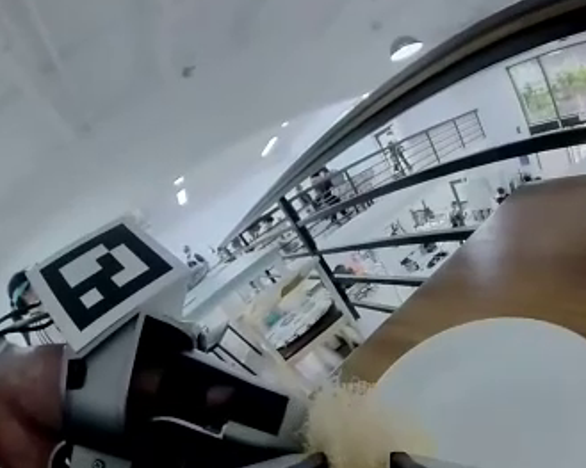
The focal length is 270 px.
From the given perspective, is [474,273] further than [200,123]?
No

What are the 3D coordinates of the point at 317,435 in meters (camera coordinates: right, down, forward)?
(0.007, 0.082, 0.091)

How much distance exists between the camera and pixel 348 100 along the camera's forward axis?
4.527 meters

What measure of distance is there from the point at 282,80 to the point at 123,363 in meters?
4.289

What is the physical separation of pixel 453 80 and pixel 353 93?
176.61 inches

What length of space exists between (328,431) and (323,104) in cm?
482.3

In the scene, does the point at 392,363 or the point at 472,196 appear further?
the point at 472,196

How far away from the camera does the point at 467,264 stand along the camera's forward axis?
25.0cm

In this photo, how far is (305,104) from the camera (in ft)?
13.909

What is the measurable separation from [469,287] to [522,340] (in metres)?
0.099

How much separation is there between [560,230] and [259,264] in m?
1.367

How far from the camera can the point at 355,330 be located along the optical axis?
1097 millimetres

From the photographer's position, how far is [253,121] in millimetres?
4092

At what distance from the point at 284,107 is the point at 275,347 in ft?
12.686

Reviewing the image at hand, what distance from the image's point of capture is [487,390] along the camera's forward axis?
0.105 meters

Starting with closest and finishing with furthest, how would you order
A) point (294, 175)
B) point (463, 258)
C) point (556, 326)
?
point (556, 326) → point (463, 258) → point (294, 175)

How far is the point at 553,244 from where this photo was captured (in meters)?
0.190

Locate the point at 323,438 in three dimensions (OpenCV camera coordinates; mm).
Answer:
(9, 82, 89)

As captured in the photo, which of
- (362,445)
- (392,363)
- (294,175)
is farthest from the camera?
(294,175)

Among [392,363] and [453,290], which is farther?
[453,290]

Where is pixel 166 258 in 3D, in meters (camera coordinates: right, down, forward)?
(-0.062, 0.010, 0.135)

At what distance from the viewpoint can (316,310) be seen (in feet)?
3.816

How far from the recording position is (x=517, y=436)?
2.79 inches
